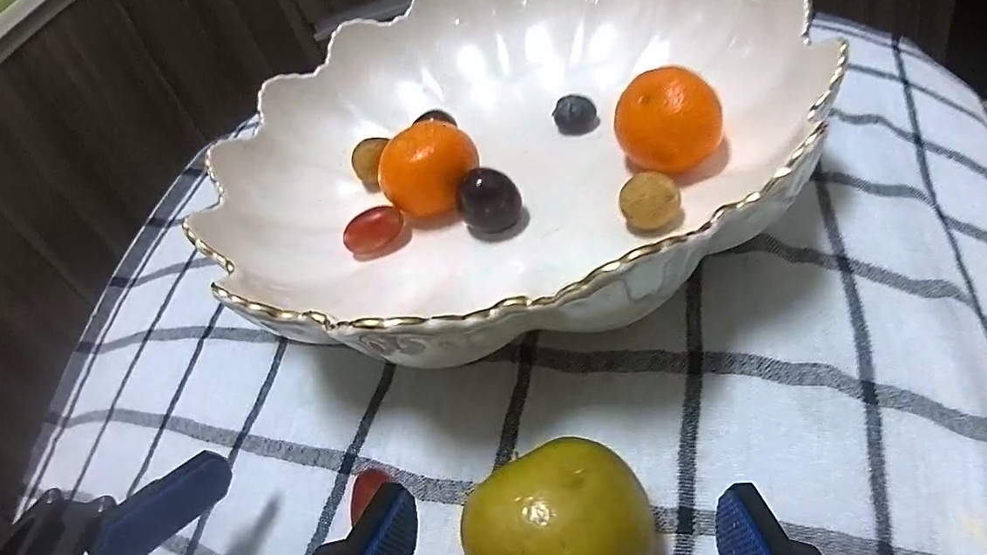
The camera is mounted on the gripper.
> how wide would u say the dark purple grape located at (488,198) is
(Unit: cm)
2.6 centimetres
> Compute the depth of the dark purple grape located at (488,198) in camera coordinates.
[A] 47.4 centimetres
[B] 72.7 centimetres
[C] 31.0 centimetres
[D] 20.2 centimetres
D
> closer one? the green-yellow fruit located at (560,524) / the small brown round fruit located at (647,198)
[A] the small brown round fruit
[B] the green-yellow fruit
B
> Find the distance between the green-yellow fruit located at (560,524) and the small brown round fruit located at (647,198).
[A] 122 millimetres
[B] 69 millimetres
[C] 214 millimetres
A
